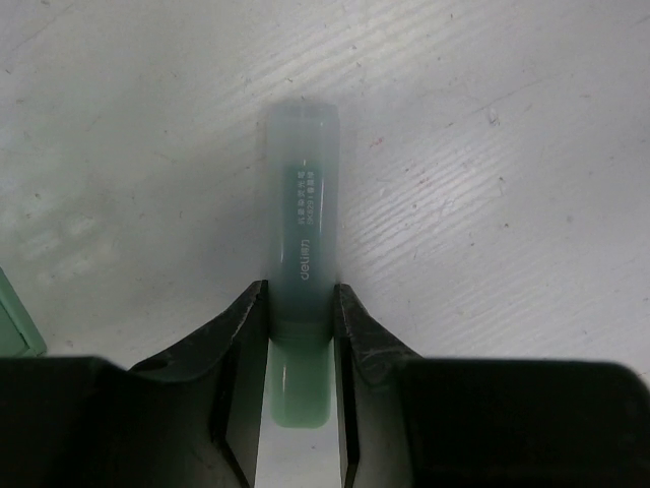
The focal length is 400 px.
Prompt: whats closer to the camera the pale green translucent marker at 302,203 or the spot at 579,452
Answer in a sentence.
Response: Of the pale green translucent marker at 302,203 and the spot at 579,452, the lower depth value goes to the spot at 579,452.

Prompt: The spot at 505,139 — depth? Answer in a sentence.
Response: The spot at 505,139 lies at roughly 13.6 cm from the camera.

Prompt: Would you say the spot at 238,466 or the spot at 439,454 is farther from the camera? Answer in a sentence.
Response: Looking at the spot at 238,466 and the spot at 439,454, the one further back is the spot at 238,466.

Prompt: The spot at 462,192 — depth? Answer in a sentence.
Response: The camera sees the spot at 462,192 at a depth of 14.2 cm.

